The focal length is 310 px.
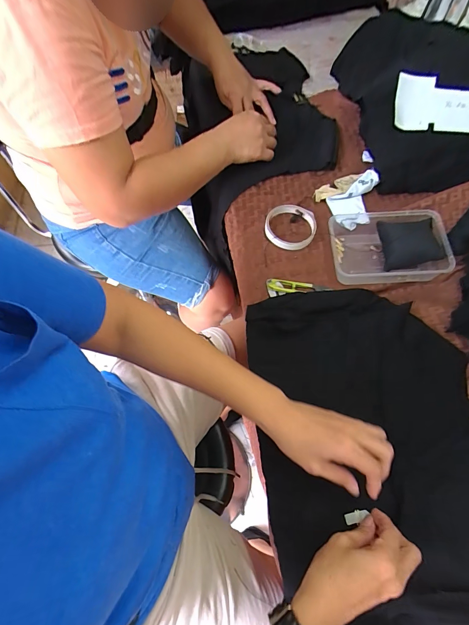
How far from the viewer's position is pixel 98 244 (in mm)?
720

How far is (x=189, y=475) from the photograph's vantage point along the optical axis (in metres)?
0.423

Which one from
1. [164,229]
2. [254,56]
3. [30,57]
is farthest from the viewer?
[254,56]

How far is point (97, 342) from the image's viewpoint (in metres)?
0.358

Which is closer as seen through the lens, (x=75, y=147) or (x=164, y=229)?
(x=75, y=147)

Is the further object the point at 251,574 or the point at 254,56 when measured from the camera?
the point at 254,56

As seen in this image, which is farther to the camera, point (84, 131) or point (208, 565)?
point (84, 131)

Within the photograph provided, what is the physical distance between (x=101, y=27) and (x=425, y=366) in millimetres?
635

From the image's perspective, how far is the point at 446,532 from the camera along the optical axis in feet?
1.090

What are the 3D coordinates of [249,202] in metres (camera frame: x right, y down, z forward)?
(0.028, -0.182, 0.597)

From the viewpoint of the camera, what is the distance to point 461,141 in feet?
1.880

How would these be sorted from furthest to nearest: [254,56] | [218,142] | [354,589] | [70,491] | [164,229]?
1. [254,56]
2. [164,229]
3. [218,142]
4. [354,589]
5. [70,491]

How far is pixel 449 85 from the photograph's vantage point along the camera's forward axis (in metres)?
0.571

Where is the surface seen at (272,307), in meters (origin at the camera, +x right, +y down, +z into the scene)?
(0.058, 0.003, 0.465)

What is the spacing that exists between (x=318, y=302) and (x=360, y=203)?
215mm

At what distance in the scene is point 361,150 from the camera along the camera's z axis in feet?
2.119

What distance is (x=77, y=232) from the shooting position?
0.727 m

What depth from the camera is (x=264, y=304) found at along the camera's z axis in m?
0.470

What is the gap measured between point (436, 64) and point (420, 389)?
21.40 inches

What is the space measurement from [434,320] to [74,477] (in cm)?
51.4

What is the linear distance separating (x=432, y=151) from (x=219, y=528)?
2.378 ft

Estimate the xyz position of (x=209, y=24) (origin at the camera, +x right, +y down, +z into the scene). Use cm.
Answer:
(-4.5, -50.7, 68.0)

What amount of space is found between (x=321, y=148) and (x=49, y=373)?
656mm
